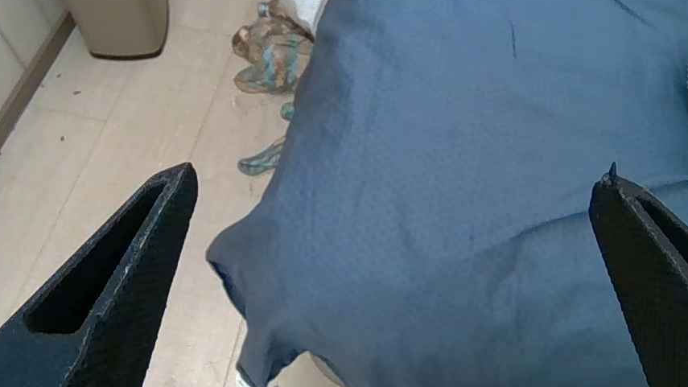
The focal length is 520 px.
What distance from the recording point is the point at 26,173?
1092 millimetres

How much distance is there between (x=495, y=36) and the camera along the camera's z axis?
0.473 m

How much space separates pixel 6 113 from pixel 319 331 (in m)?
1.042

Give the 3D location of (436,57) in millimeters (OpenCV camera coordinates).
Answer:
(80, -117, 450)

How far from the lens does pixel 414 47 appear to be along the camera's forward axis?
45.4cm

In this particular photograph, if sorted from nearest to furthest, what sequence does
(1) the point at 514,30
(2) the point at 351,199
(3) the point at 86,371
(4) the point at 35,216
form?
(3) the point at 86,371, (2) the point at 351,199, (1) the point at 514,30, (4) the point at 35,216

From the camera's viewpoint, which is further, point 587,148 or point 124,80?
point 124,80

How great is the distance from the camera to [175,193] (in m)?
0.114

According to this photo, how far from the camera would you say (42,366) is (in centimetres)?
7.3

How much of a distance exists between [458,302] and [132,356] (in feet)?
1.021

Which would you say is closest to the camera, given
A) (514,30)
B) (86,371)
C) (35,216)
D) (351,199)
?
(86,371)

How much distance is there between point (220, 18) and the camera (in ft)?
4.299

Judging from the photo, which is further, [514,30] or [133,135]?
[133,135]

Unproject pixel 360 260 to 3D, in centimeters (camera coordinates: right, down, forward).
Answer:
(1.2, 4.8, 37.5)

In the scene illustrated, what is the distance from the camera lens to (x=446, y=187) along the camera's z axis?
0.392 metres

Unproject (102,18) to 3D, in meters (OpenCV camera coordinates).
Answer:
(-0.514, -0.374, 1.120)

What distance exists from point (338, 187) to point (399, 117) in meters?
0.079

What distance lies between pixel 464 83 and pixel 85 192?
2.954 feet

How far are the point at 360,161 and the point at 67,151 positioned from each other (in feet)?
3.090

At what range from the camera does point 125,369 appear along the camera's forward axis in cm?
9.1

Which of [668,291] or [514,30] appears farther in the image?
[514,30]

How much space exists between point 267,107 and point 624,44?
32.81 inches

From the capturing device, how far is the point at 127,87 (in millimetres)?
1198
